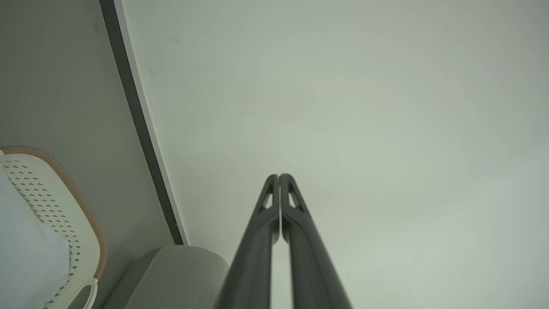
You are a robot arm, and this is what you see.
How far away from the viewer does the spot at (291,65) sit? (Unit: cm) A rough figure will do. 59 centimetres from the camera.
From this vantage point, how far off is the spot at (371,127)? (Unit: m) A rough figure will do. Estimated at 0.66 metres.
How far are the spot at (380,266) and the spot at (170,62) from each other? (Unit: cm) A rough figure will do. Around 120 centimetres, point to point.
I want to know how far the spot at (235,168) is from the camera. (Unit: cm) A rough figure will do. Somewhere near 76 centimetres.
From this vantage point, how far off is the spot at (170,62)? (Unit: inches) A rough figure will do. Around 23 inches.
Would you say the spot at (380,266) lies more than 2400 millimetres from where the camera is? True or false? false
